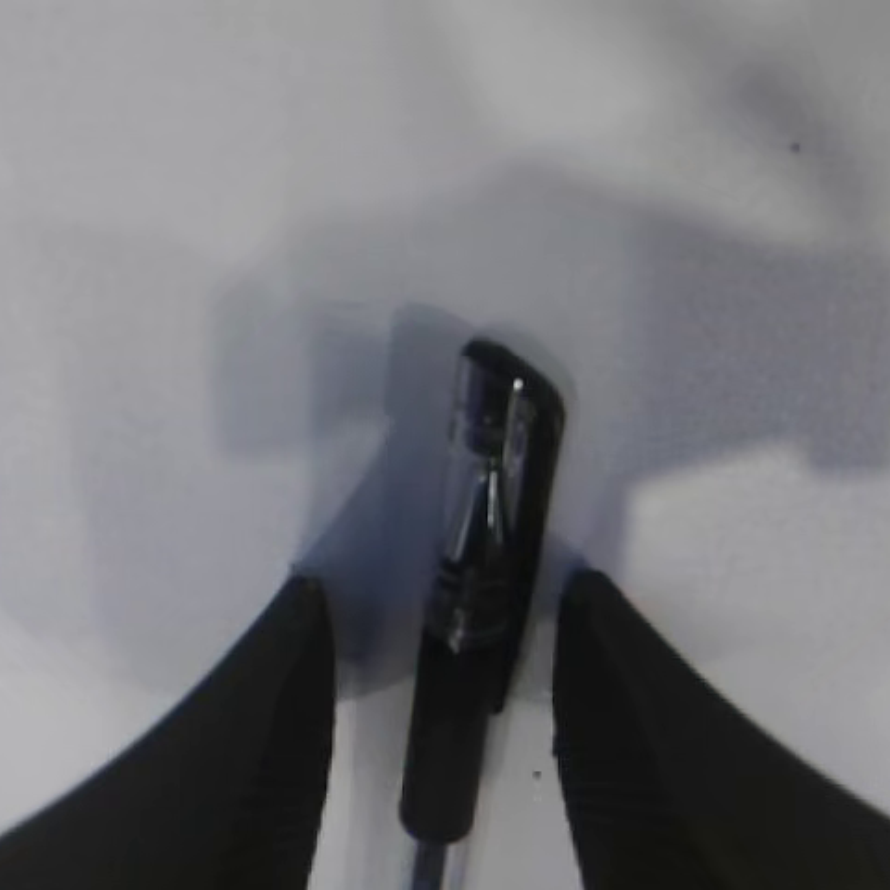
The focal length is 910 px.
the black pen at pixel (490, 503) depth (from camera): 10.6 centimetres
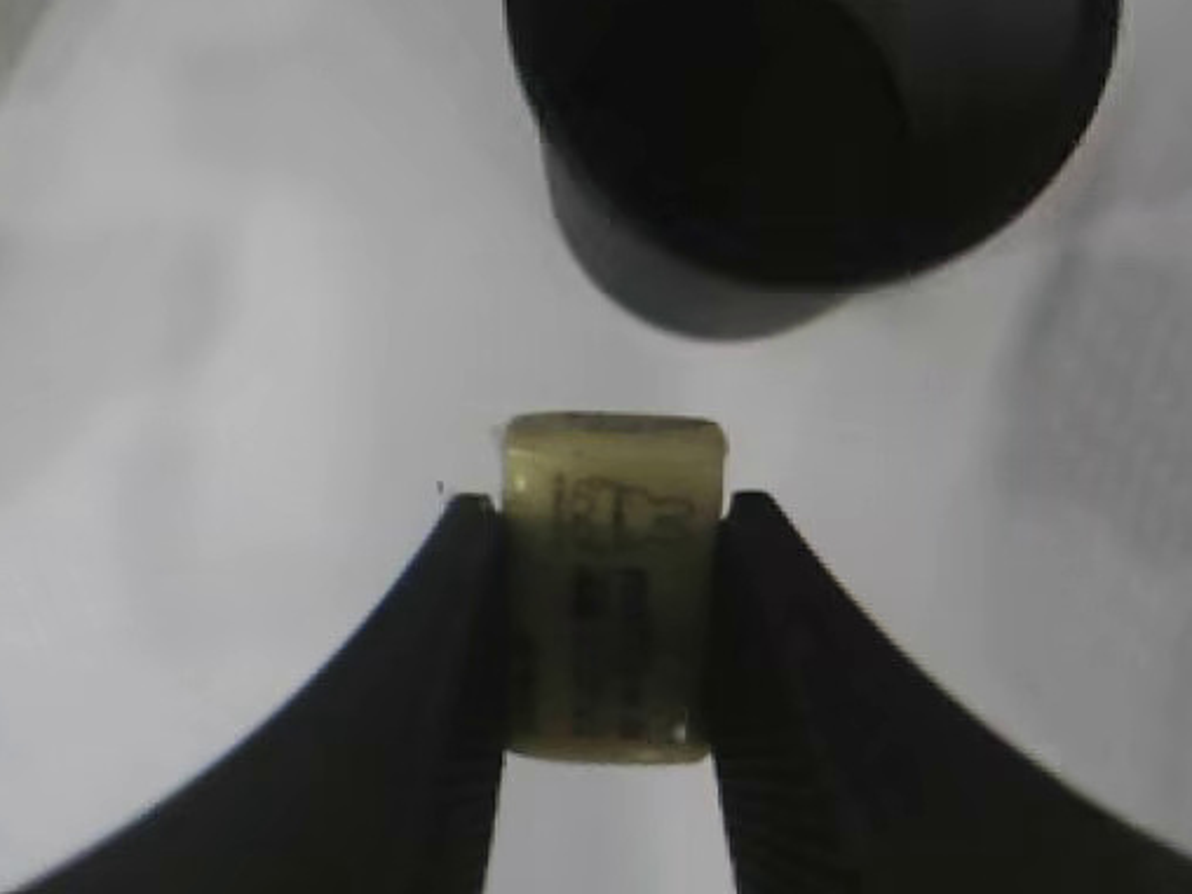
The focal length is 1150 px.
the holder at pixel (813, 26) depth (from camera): 24.4 centimetres
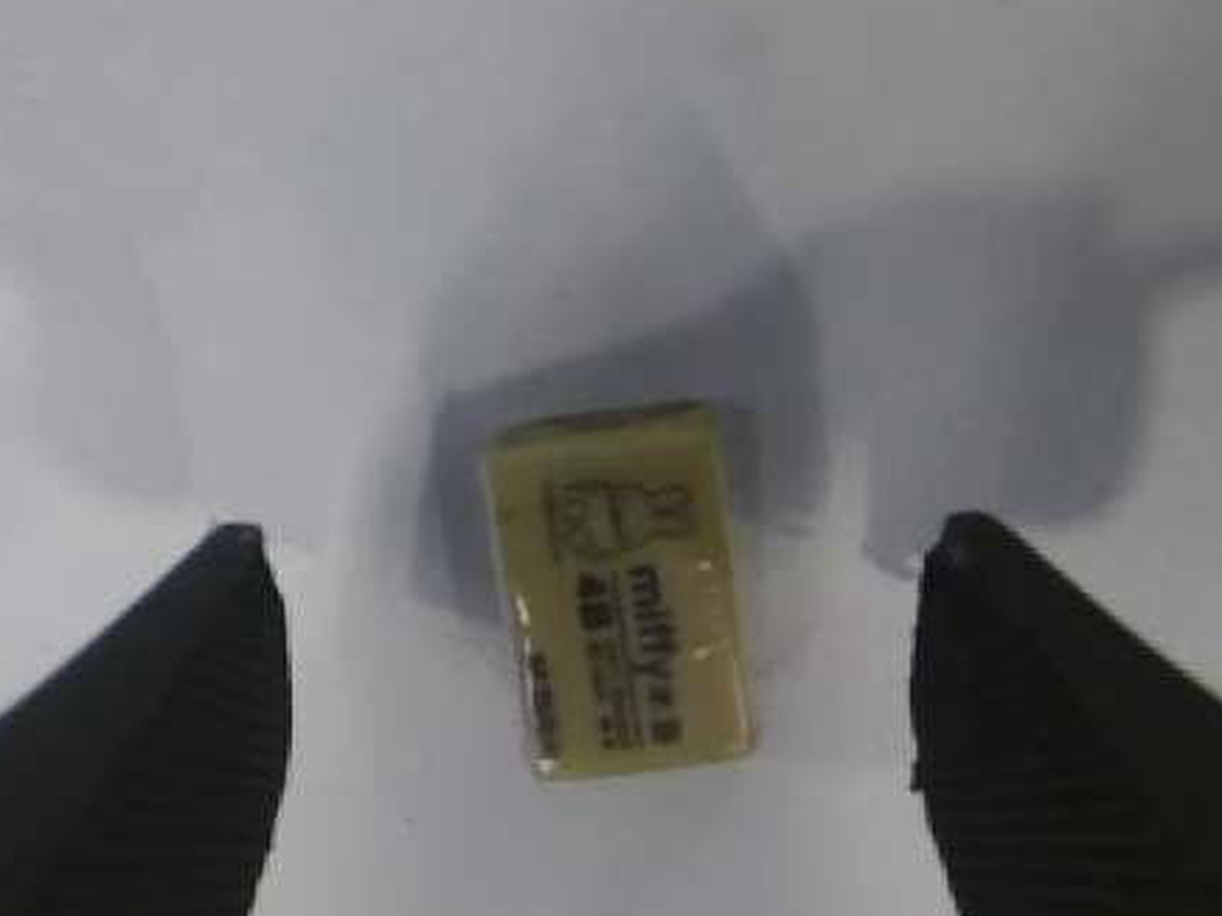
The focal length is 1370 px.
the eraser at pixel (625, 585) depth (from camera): 12.4 centimetres
